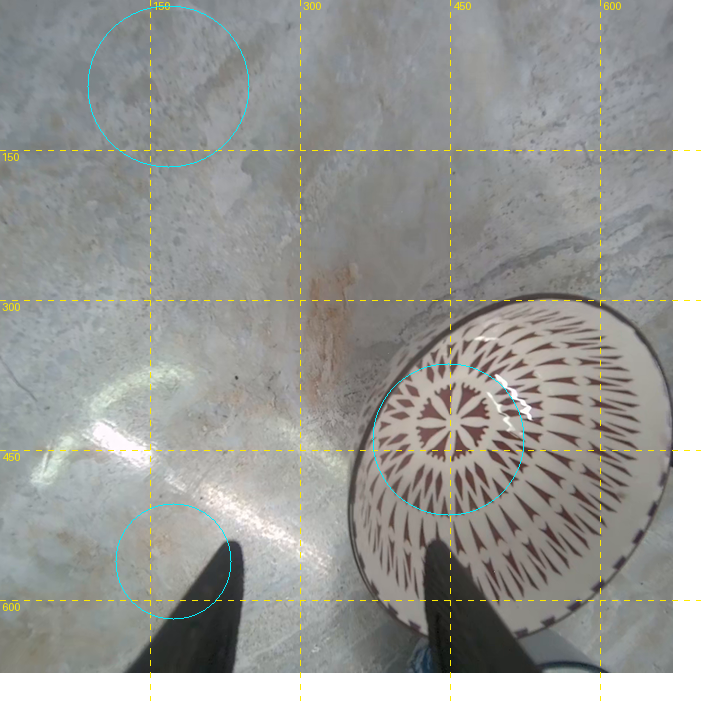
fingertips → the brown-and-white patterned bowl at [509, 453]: 102 millimetres.
